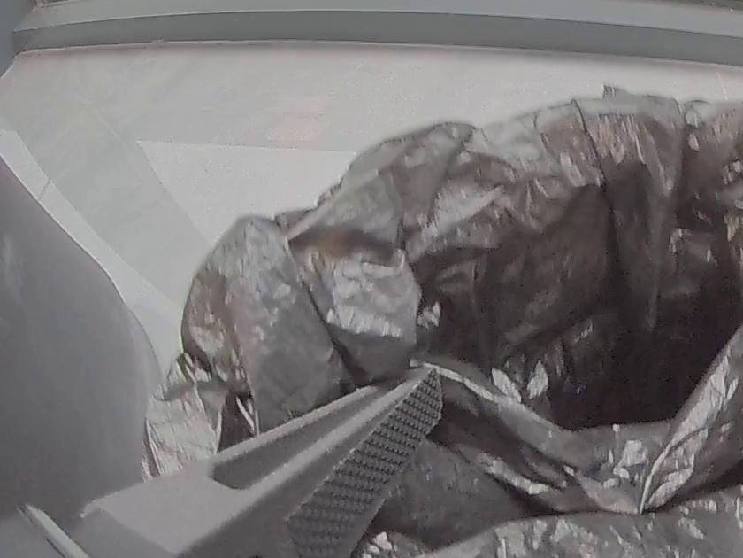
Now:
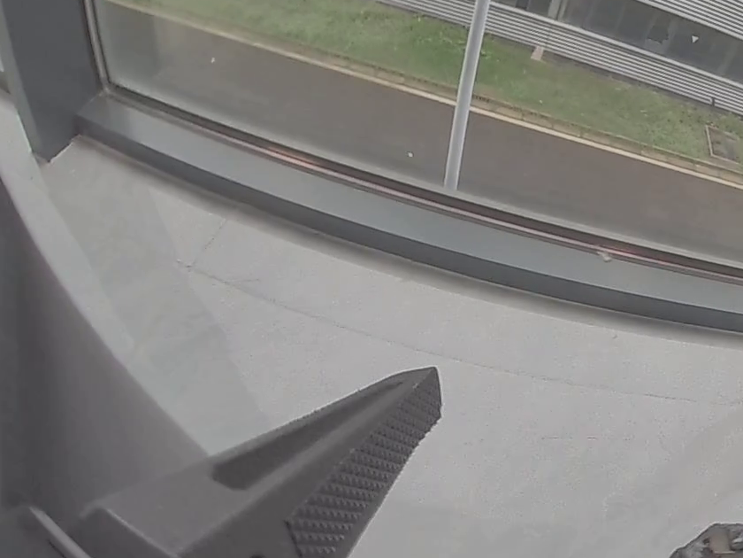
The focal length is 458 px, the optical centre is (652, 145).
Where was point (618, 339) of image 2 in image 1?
[549, 74]
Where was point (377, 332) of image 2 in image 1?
[265, 104]
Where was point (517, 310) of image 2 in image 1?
[425, 59]
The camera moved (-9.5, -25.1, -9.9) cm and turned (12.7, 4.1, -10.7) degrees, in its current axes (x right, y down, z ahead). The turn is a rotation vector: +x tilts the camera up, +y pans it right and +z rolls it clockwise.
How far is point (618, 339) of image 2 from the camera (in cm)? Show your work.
Match in image 1: (549, 74)
Lens distortion: too large to triangulate
Depth ≈ 58.5 cm
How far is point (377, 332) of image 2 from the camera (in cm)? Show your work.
Match in image 1: (265, 104)
Lens distortion: too large to triangulate
Depth ≈ 45.9 cm
